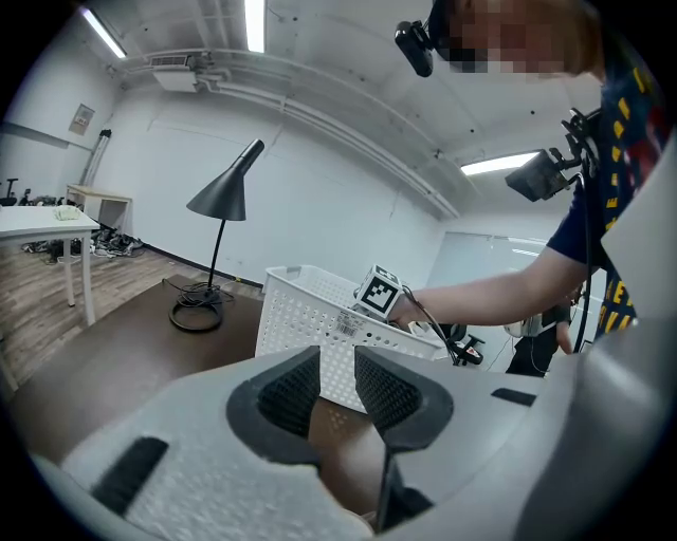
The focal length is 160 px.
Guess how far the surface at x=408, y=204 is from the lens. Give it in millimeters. 3060 millimeters.
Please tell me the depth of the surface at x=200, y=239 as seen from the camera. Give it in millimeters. 2096 millimeters.
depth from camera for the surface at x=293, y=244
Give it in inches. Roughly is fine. 101 inches.
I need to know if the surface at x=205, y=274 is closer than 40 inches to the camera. No.
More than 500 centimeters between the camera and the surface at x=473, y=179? No.
